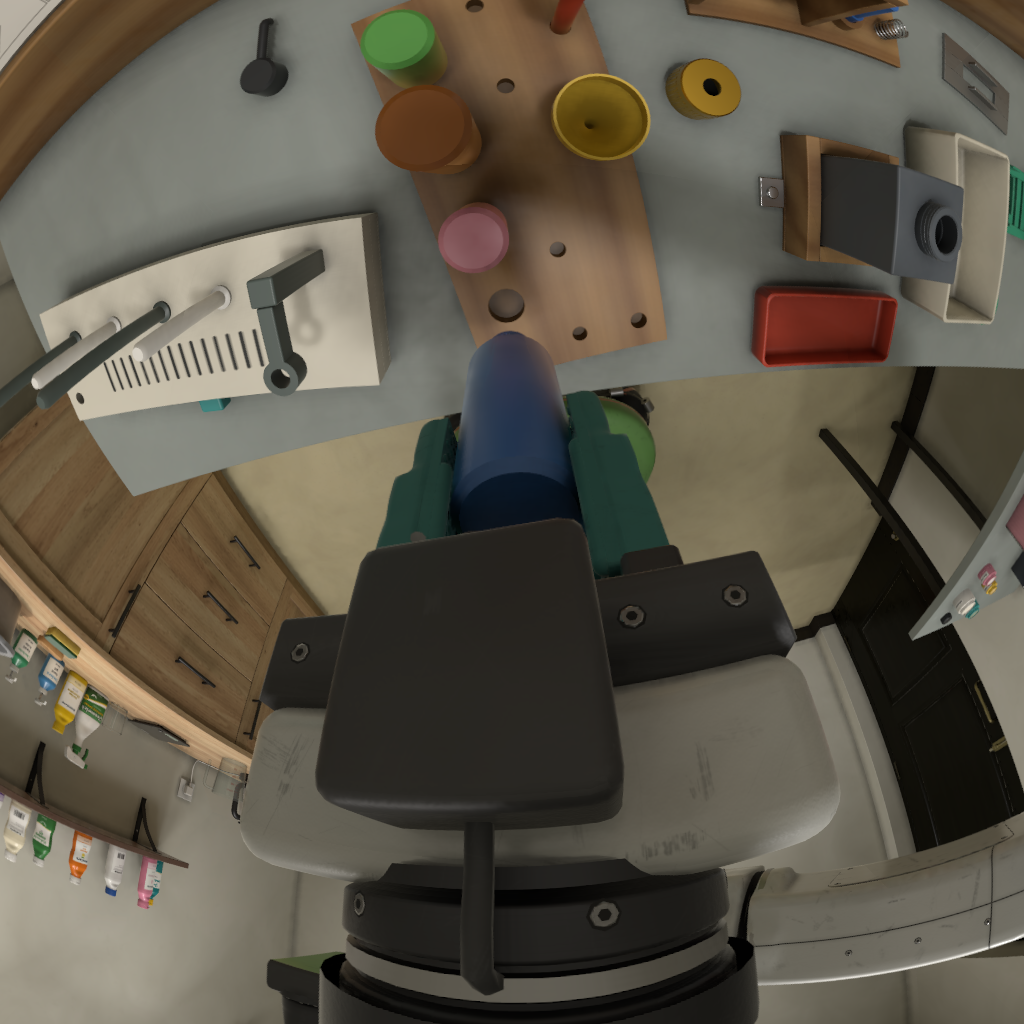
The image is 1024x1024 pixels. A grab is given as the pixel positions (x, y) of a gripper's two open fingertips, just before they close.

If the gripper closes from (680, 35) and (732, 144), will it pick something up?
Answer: Yes

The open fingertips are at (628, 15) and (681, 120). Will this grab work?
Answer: No

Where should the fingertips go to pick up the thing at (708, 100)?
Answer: [[674, 53], [718, 131]]

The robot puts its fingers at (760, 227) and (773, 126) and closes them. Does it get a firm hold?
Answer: No

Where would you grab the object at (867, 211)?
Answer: [[893, 284], [907, 154]]

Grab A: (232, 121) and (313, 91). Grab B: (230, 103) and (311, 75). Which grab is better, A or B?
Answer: B

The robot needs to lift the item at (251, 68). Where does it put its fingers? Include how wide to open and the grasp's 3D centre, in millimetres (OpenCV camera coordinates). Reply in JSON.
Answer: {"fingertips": [[228, 82], [309, 49]], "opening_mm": 65, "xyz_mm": [-165, -301, 155]}

